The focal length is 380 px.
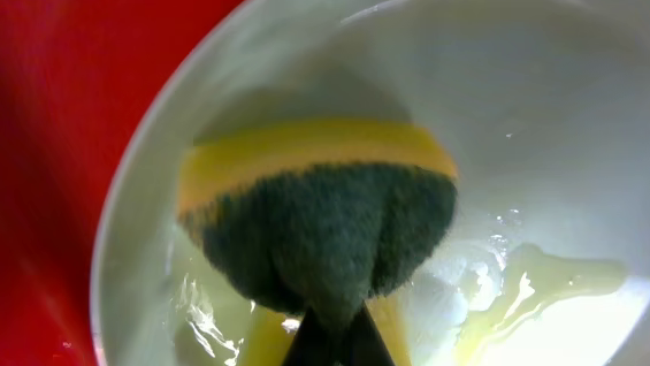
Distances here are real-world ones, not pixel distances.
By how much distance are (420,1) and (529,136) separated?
0.149ft

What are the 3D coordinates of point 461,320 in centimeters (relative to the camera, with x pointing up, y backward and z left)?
(-4.2, -11.2, -4.2)

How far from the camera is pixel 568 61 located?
0.091 metres

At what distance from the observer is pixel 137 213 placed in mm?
97

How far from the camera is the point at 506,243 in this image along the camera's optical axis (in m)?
0.106

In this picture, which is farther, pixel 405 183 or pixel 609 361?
pixel 609 361

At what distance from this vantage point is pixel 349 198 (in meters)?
0.089

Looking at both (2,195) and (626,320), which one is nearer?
(2,195)

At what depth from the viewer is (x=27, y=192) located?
9.2 cm

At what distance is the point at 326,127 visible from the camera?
0.093m

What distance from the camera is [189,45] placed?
87 millimetres

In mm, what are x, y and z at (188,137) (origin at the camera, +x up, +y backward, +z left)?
(11, -93, 33)

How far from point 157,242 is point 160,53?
1.86 inches

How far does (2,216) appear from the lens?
92mm

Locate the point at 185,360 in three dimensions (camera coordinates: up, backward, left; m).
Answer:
(-0.051, -0.108, 0.040)

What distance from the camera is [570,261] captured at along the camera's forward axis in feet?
0.360

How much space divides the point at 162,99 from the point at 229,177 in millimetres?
24

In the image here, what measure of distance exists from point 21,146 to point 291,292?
0.237 feet

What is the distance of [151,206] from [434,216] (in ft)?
0.242

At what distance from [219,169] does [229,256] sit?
21mm
